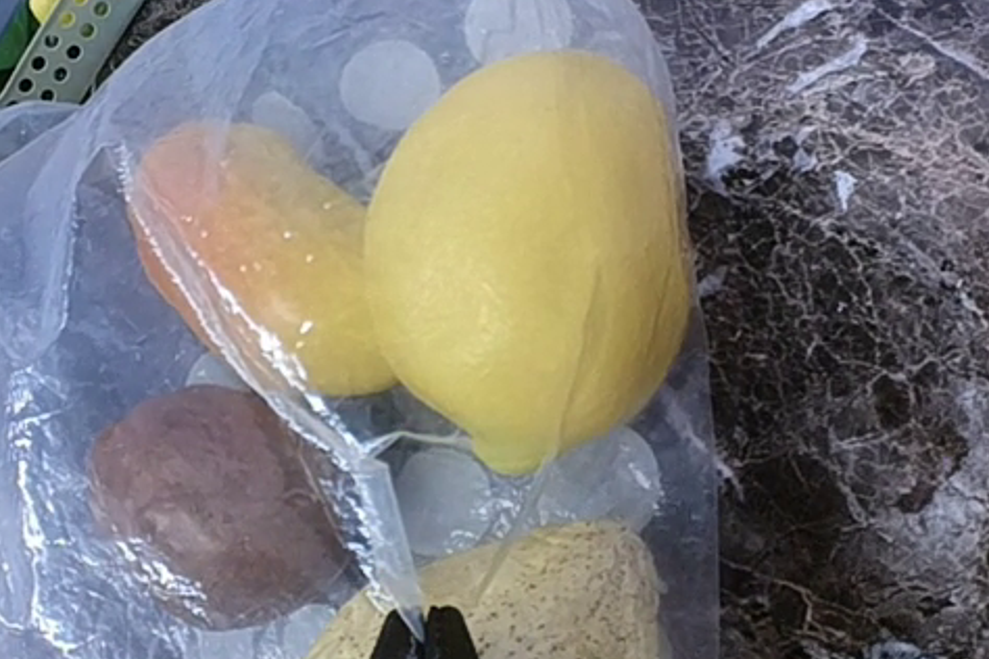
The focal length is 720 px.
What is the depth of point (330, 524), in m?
0.159
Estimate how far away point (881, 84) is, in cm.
13.9
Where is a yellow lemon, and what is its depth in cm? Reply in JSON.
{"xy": [528, 267], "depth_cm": 11.6}
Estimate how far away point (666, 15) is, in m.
0.178
